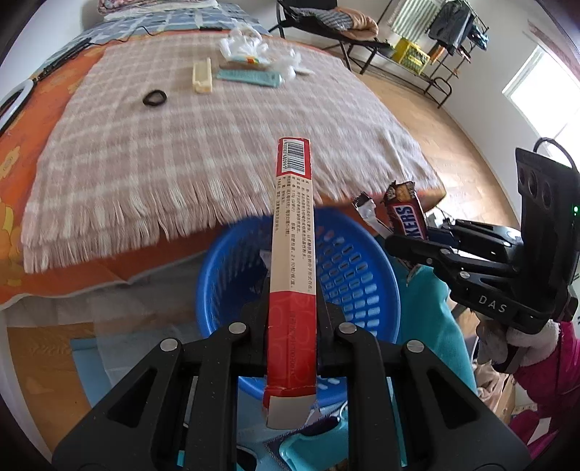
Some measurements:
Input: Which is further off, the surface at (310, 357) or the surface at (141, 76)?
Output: surface at (141, 76)
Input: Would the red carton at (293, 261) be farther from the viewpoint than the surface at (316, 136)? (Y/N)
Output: N.
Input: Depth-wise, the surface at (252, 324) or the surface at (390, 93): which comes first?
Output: surface at (252, 324)
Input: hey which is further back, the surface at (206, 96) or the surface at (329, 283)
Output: surface at (329, 283)
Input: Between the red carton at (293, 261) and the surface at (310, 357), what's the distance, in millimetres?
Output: 36
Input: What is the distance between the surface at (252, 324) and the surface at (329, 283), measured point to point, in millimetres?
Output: 341
